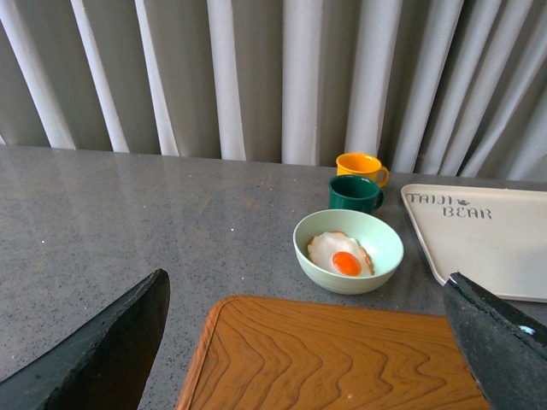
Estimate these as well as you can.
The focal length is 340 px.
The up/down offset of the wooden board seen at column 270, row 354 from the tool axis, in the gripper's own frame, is 20.8 centimetres down.
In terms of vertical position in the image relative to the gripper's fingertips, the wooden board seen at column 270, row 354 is further down.
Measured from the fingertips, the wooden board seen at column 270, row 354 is 24.7 centimetres away.
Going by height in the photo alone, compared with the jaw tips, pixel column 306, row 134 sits higher.
